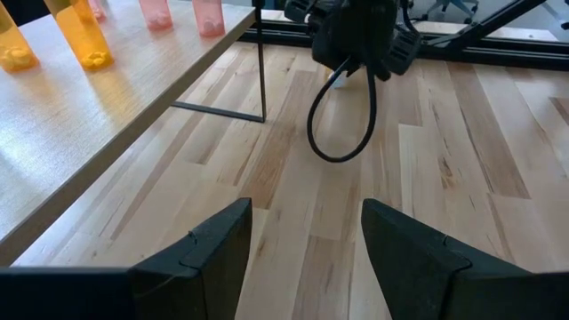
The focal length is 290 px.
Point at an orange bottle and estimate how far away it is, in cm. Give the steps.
Pixel: (93, 50)
Edges: (66, 38), (97, 22)
Apparent size = √((97 - 66)² + (38 - 22)²) = 35 px
Physical size ≈ 2.3 cm
Depth = focal length · physical size / apparent size = 290 · 2.3 / 35 = 19.1 cm
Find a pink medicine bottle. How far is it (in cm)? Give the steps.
Pixel: (206, 14)
Edges: (196, 19), (222, 15)
Apparent size = √((222 - 196)² + (19 - 15)²) = 26 px
Physical size ≈ 2.2 cm
Depth = focal length · physical size / apparent size = 290 · 2.2 / 26 = 24.5 cm
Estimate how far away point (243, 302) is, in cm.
23.3
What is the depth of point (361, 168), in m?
0.334
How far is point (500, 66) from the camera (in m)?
0.493
